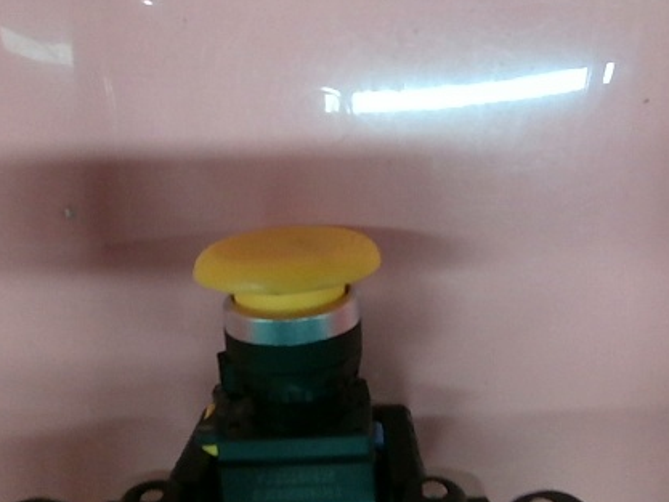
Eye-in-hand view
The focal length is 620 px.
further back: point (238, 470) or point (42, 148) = Point (42, 148)
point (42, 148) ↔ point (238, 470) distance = 9 centimetres
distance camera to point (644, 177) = 15 centimetres
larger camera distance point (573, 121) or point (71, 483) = Point (71, 483)
